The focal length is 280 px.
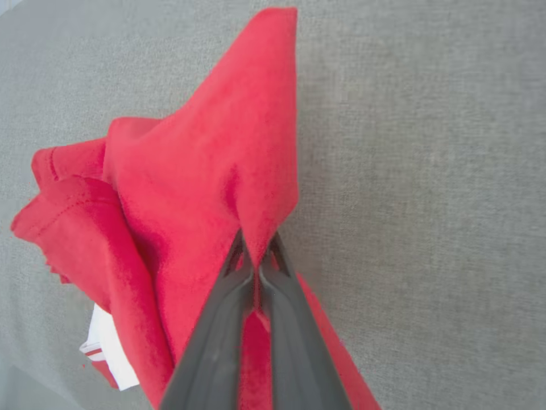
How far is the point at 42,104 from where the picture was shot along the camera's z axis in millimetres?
268

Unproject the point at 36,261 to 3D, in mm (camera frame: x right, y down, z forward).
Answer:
(-221, 52, 249)

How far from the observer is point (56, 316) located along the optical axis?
239 millimetres

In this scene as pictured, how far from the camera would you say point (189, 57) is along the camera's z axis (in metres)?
0.203

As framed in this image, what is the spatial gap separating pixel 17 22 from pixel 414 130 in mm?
493

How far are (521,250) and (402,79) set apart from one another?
10.0cm

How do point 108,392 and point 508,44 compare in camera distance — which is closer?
point 508,44

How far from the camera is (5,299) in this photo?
10.90 inches

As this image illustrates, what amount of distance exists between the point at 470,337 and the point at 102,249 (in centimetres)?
17.8

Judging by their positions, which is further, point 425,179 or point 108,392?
point 108,392

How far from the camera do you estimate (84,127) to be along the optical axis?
0.235 m

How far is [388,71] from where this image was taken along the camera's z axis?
153 mm

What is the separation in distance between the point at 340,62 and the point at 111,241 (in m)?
0.158

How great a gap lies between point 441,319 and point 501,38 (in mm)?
142

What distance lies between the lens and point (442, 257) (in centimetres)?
13.5

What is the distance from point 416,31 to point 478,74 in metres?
0.041

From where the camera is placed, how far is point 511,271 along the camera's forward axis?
0.125m

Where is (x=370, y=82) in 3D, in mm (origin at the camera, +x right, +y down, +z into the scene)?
(54, -68, 155)

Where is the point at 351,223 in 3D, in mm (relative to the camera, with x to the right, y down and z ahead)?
(41, 10, 149)

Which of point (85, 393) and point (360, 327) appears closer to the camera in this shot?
point (360, 327)

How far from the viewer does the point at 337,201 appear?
0.153 metres
